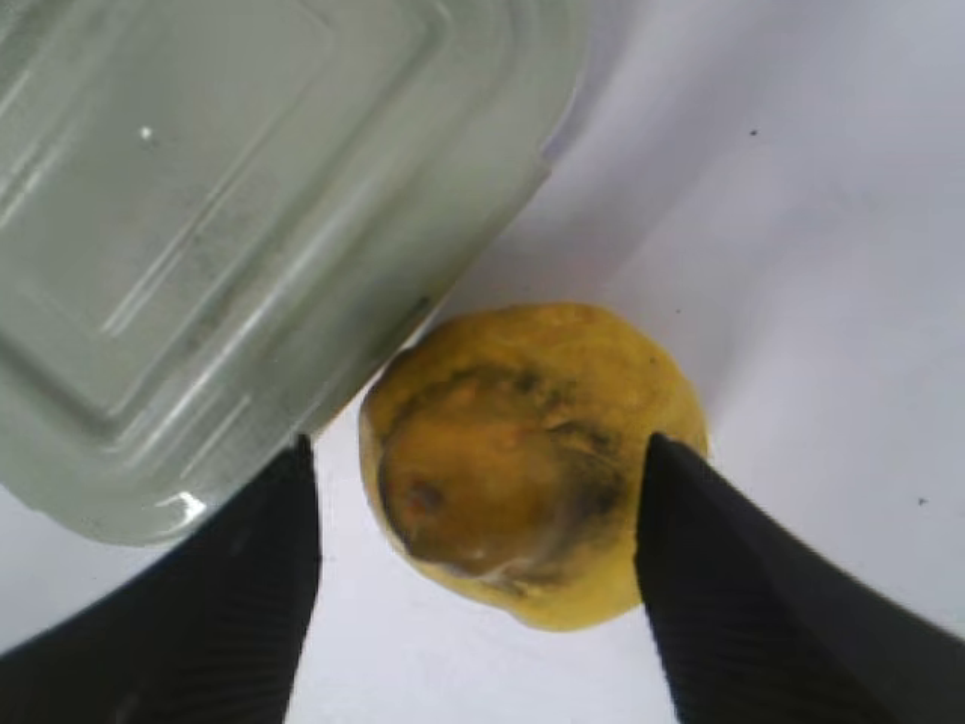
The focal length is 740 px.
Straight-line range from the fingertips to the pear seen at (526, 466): 1 cm.
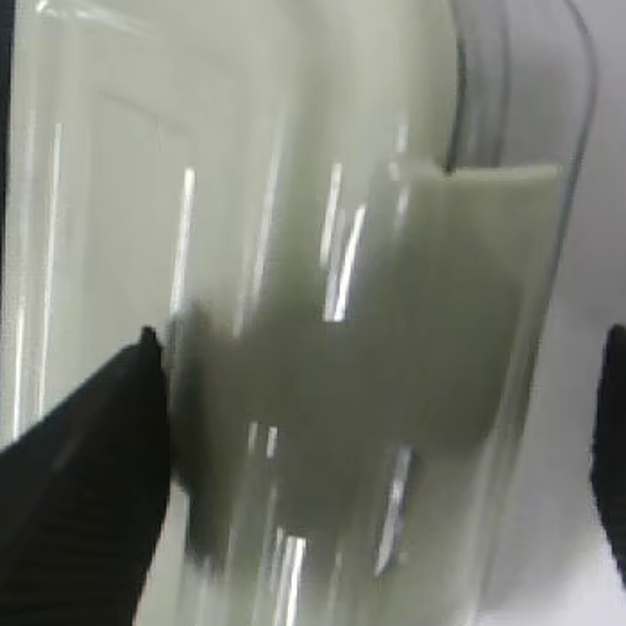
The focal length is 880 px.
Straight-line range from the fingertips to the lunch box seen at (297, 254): 3 cm.
